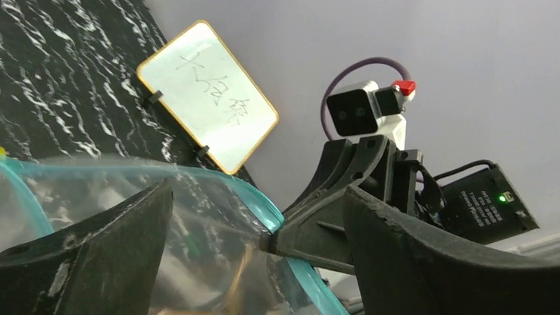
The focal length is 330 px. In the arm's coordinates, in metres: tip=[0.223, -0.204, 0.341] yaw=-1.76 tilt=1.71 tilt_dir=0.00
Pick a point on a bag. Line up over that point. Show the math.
Bag: at (277, 292)
Spot straight below the gripper: below the image
Gap right in the image ≈ 0.072 m
Gap up in the image ≈ -0.004 m
Image right, in the arm's axes = (cos(yaw), sin(yaw)) = (cos(-1.76), sin(-1.76)) = (-0.188, -0.982)
Image up, in the arm's axes = (-sin(yaw), cos(yaw)) = (0.982, -0.188)
Move = gap right * image right + gap up * image up = 0.072 * (-0.188, -0.982) + (-0.004) * (0.982, -0.188) = (-0.017, -0.070) m
Target = tip + move = (0.223, -0.204) + (-0.017, -0.070) = (0.206, -0.274) m
Length of the move = sqrt((-0.017)^2 + (-0.070)^2) = 0.072 m
Already lined up (within 0.02 m)? 0.072 >= 0.02, so no
